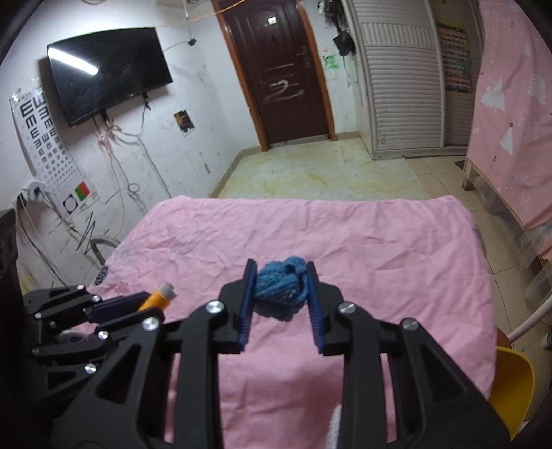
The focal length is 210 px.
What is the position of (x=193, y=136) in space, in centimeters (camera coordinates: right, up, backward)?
(-75.9, 71.3, -167.4)

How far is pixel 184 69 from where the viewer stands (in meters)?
1.46

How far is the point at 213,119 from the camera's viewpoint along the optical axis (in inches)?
78.84

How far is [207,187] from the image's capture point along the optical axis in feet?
6.05

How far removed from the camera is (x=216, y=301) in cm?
8.3

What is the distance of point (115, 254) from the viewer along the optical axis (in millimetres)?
333

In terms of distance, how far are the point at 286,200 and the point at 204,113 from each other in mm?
1967

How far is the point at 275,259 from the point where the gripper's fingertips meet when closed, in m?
0.11

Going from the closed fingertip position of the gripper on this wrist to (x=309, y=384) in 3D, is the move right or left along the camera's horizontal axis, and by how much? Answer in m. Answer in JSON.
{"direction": "right", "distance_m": 0.020}

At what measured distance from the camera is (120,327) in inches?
3.74

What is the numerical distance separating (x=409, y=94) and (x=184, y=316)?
6.450 ft

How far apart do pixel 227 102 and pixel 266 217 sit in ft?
7.80

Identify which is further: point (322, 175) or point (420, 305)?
point (322, 175)

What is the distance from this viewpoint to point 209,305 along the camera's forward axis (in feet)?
0.26

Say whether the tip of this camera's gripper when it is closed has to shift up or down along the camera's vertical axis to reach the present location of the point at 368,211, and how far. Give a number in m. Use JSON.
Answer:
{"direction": "up", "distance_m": 0.045}

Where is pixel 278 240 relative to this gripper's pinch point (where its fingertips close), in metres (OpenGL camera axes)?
(-0.002, 0.009, -0.126)

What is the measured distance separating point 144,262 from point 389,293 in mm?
337

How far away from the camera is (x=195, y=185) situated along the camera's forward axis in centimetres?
166.6

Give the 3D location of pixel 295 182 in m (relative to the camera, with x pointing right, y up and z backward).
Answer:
(0.135, 0.306, -1.811)

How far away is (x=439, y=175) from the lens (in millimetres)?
1373

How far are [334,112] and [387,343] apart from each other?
246.2cm

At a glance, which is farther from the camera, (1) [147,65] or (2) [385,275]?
(1) [147,65]

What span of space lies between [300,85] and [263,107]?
19.68 inches

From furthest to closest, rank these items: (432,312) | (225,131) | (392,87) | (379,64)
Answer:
1. (225,131)
2. (392,87)
3. (379,64)
4. (432,312)

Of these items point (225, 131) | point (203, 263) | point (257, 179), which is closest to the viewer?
point (203, 263)

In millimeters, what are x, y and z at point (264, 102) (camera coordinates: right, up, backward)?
(-171, 1315, -2173)

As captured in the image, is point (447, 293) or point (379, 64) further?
point (379, 64)
